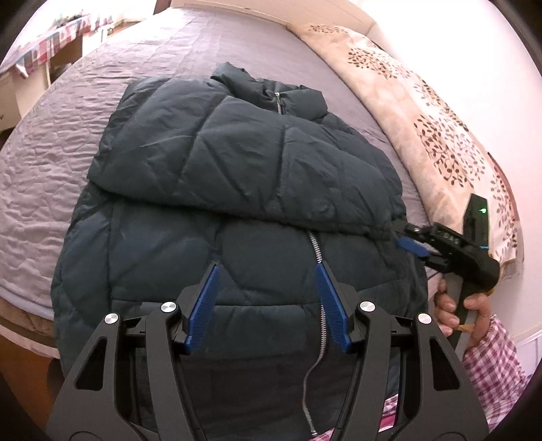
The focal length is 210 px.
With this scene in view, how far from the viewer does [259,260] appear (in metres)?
0.18

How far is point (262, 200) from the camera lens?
20.4 centimetres

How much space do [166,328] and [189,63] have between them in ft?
1.77

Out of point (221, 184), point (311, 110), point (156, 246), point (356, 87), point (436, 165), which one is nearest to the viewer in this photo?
point (156, 246)

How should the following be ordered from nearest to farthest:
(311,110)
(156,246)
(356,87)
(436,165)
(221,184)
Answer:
(156,246) → (221,184) → (311,110) → (436,165) → (356,87)

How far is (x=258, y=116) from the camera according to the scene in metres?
0.24

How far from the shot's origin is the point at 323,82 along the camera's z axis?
0.62m

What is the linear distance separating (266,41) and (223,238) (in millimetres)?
989

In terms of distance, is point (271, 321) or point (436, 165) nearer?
point (271, 321)

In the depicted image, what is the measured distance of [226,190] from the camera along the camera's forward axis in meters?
0.19

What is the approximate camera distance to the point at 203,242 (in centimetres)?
16.7

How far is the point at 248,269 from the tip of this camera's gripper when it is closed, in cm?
4.6

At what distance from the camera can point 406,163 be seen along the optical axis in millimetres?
535

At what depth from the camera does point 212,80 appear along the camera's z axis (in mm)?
292

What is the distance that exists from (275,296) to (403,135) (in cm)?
65.7

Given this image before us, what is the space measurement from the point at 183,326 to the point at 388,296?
10.06 inches

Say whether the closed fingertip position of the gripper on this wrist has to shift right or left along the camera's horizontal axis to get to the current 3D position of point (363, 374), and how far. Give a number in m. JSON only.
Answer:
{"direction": "right", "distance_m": 0.028}

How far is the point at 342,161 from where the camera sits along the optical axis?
0.27m

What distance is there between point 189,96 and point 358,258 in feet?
0.95

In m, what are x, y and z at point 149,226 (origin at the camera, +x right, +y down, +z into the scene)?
(-0.099, 0.007, 0.151)

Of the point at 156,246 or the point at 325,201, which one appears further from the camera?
the point at 325,201

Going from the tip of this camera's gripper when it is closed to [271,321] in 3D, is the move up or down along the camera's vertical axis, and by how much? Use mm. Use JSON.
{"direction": "down", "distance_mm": 52}

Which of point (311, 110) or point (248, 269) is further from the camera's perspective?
point (311, 110)

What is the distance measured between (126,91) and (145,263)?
0.846ft

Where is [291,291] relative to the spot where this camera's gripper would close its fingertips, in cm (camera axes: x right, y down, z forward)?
(2.1, 3.2, 5.0)

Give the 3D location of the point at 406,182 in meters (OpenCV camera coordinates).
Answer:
(0.412, -0.106, 0.511)

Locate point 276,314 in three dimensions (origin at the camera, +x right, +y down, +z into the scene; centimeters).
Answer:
(0.7, 8.3, 16.4)
